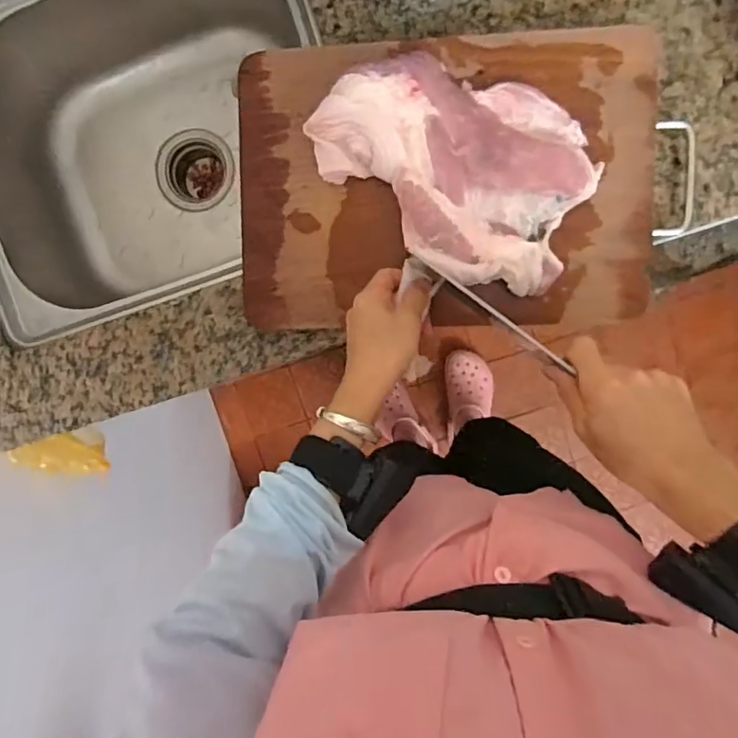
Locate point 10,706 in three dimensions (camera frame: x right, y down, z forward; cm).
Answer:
(-45.1, 42.2, 66.4)

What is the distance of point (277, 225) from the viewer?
50.5 cm

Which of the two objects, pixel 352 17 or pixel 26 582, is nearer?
pixel 352 17

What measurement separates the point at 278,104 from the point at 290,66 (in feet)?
0.122

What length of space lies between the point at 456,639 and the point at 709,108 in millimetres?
511

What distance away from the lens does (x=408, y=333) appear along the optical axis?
1.439ft

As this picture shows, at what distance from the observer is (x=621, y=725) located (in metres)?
0.234

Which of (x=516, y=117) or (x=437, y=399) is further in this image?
(x=437, y=399)

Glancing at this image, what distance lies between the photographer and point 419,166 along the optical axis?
469 mm

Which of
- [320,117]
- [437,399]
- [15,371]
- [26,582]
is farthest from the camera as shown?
[437,399]

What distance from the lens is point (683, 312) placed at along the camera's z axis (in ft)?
4.305

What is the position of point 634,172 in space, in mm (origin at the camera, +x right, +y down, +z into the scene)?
(233, -174, 488)

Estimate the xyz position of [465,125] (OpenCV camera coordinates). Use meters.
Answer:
(0.082, -0.211, 0.467)

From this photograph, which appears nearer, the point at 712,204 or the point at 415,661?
the point at 415,661

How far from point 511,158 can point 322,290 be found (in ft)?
0.654

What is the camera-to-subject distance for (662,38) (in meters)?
0.504

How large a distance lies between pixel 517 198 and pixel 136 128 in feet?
1.663

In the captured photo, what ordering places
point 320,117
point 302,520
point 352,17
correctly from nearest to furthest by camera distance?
point 302,520, point 320,117, point 352,17

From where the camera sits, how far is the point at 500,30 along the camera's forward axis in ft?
1.656

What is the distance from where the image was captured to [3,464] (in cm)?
67.8

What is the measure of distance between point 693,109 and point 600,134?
9.6 cm

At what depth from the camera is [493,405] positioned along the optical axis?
129.1cm

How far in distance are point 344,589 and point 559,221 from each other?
0.364 m
